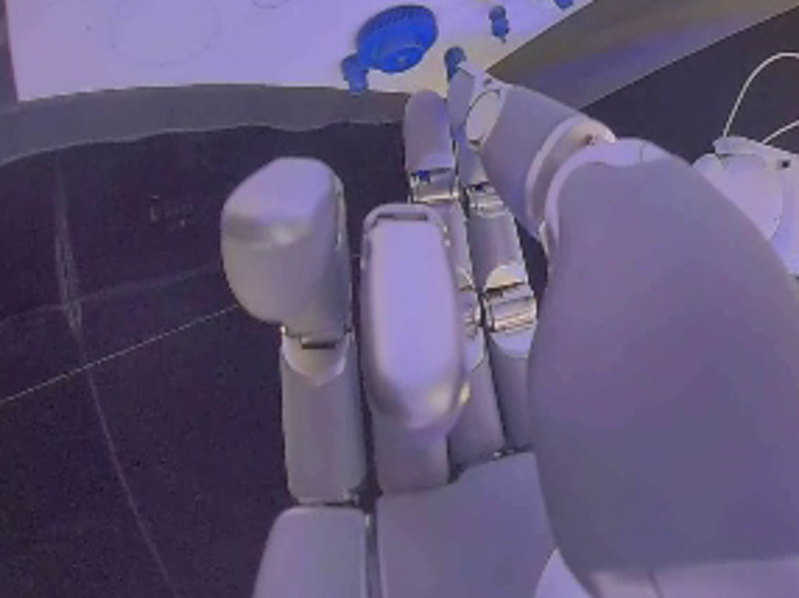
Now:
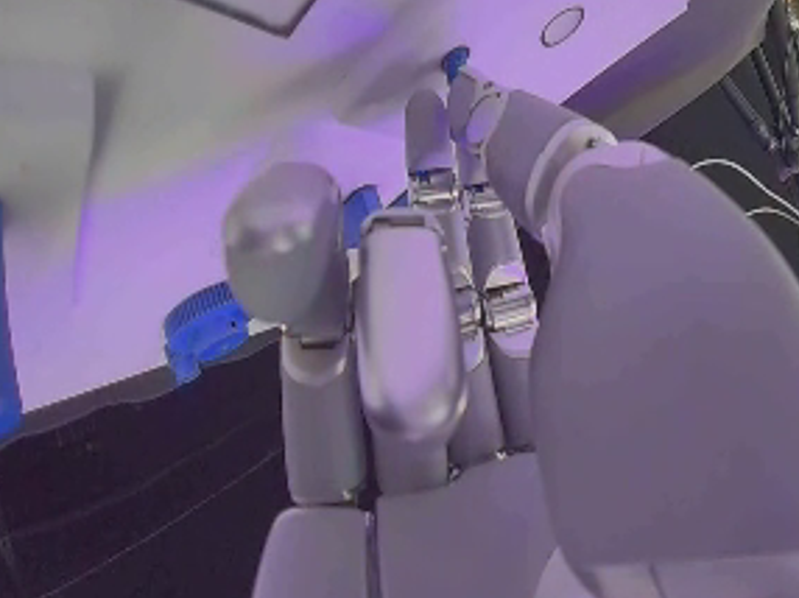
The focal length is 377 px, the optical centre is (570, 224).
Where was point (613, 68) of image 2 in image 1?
out of view
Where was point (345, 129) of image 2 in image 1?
out of view
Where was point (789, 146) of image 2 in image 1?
out of view
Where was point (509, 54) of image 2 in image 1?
out of view
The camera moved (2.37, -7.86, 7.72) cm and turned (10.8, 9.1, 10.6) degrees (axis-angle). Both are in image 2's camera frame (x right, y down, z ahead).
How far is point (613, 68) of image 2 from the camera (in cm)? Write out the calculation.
Match in image 1: out of view, so can't triangulate
Depth by eye ≈ 25.6 cm
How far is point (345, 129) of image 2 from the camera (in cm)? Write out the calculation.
Match in image 1: out of view, so can't triangulate
Depth by eye ≈ 12.4 cm
